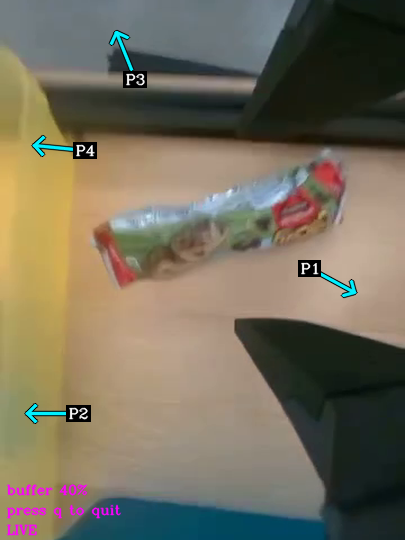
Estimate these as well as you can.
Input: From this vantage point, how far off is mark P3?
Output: 22.9cm.
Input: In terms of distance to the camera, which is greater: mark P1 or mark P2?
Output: Mark P1.
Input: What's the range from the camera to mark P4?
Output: 15.4cm.
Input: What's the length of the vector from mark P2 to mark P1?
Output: 17.2cm.
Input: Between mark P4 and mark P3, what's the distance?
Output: 12.5cm.
